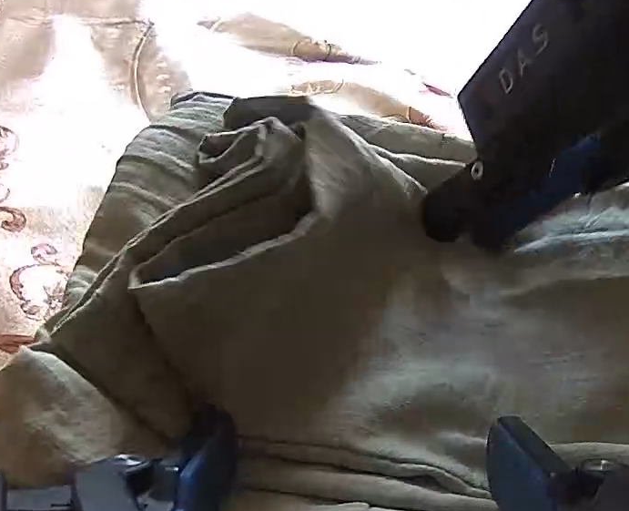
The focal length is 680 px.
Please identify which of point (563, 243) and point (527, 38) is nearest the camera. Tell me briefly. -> That's point (527, 38).
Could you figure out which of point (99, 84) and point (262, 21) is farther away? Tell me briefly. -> Point (262, 21) is the farther one.
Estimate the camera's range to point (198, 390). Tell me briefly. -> 15 cm.
